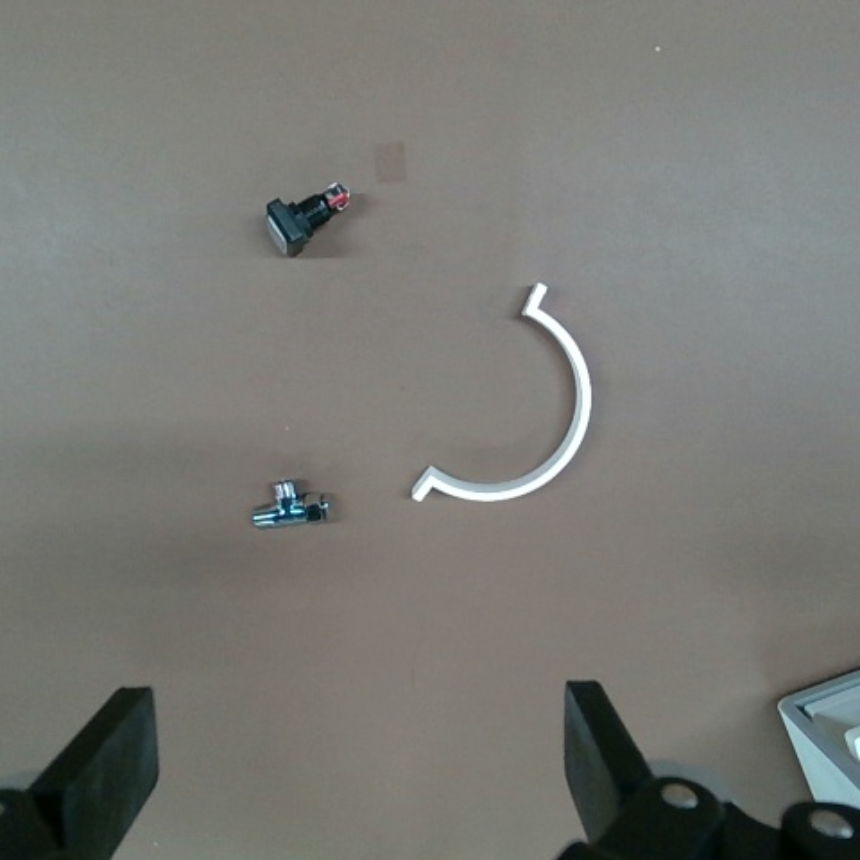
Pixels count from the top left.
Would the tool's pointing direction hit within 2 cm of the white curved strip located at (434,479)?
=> no
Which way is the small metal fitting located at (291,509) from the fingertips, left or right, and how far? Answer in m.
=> 0.084 m left
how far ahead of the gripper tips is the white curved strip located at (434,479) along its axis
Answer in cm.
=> 39.2 cm
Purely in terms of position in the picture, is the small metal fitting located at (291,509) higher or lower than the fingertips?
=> higher
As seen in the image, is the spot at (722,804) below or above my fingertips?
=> below
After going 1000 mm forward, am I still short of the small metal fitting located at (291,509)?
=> no
